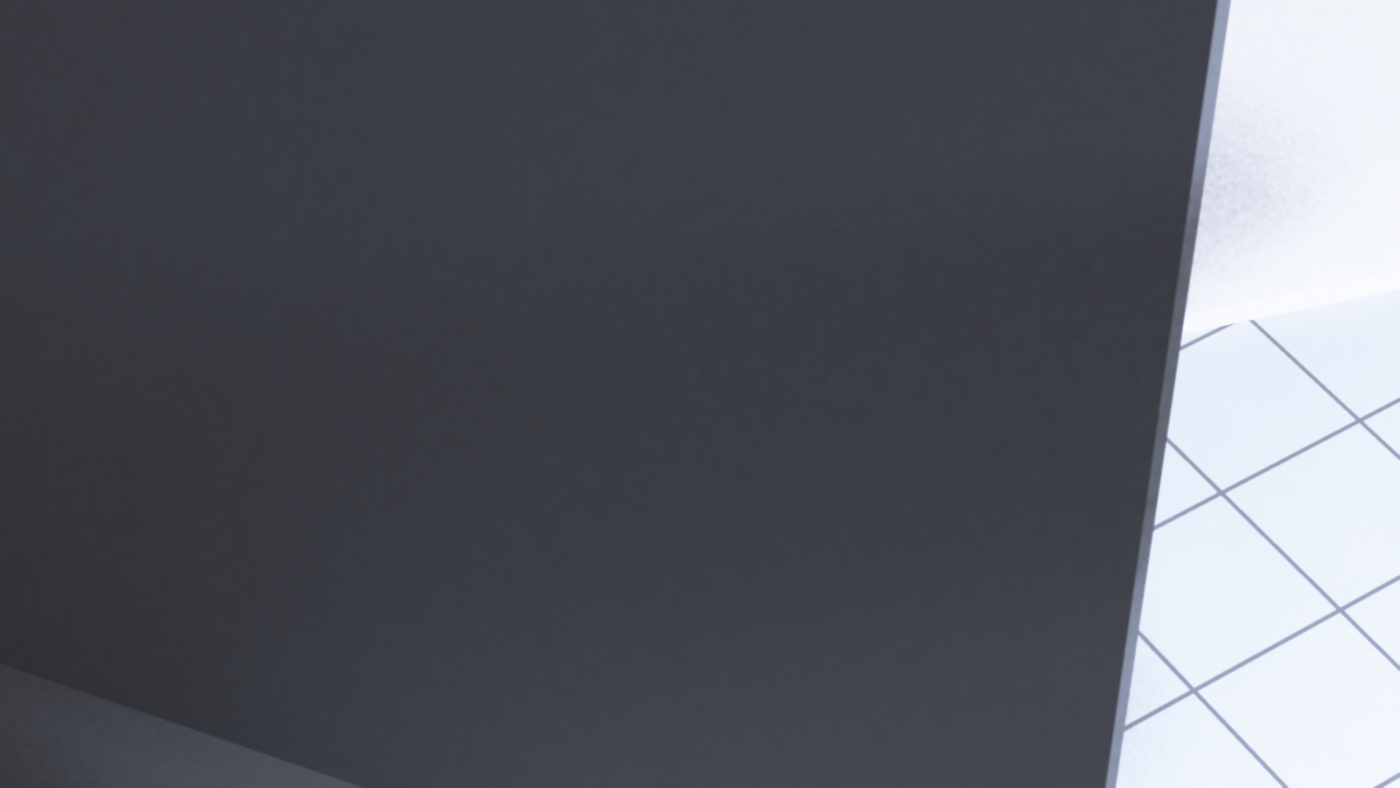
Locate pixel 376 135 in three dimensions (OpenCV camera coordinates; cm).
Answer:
(-4.3, -3.5, 42.0)

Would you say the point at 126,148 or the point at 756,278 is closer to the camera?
the point at 756,278

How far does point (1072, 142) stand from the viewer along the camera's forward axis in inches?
14.64

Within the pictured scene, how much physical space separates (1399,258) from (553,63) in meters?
0.399

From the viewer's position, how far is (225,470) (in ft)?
1.601

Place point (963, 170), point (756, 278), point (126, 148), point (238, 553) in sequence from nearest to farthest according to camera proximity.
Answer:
point (963, 170) < point (756, 278) < point (126, 148) < point (238, 553)

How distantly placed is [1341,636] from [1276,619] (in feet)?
0.047

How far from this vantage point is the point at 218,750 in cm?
64.8

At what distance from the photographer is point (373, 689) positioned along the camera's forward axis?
51.5cm

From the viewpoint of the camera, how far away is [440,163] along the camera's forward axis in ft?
1.373

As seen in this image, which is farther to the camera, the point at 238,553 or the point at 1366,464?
the point at 1366,464

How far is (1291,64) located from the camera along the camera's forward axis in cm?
79.9

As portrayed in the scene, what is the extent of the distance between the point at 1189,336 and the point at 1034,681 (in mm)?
308

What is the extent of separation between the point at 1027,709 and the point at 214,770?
0.805 ft

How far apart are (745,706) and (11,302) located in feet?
0.420

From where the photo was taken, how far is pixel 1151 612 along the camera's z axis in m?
0.684

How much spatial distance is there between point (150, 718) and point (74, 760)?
1.8 centimetres

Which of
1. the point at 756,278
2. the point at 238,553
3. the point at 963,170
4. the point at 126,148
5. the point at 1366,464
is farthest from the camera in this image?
the point at 1366,464

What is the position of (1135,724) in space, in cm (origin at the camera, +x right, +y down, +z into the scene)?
(9.2, 7.0, 66.3)

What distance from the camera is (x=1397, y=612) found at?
26.89 inches

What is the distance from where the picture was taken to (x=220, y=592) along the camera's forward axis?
0.513 m

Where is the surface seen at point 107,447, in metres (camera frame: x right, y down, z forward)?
(-0.094, 0.008, 0.496)
